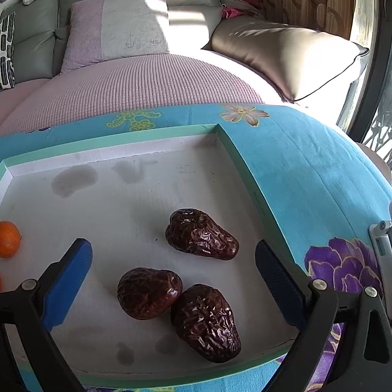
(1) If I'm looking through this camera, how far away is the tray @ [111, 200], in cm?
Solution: 19.9
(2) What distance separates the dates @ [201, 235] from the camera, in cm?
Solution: 14.1
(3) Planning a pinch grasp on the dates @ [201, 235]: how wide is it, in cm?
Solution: 3.0
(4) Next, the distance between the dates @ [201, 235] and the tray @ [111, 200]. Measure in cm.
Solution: 9.9
